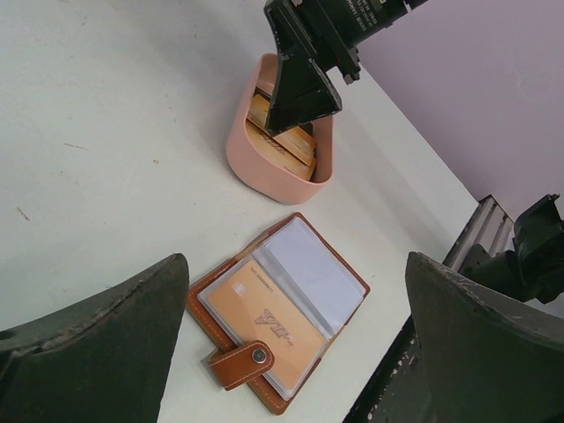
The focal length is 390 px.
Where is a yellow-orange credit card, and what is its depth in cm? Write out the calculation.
Pixel: (249, 303)
Edge pixels: (228, 278), (309, 368)
Apparent size = √((309 - 228)² + (368 - 278)²) = 121 px
Physical size ≈ 8.7 cm
Distance from the camera = focal length × physical size / apparent size = 390 × 8.7 / 121 = 28.0 cm
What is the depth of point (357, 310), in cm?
35.5
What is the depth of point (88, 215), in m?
0.25
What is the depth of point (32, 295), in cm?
21.0
